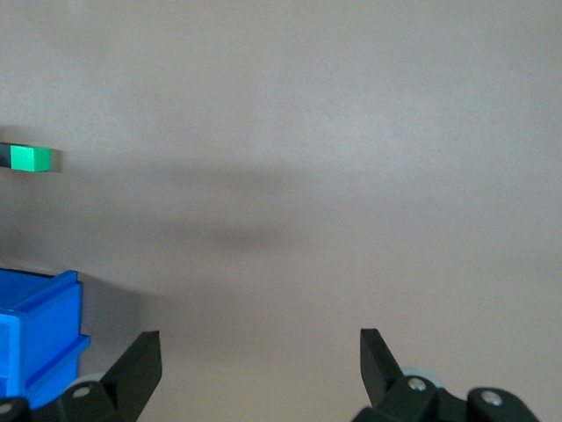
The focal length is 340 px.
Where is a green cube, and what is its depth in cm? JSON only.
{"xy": [32, 158], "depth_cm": 49.6}
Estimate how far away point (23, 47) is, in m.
0.509
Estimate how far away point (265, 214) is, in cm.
52.7
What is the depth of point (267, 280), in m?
0.546
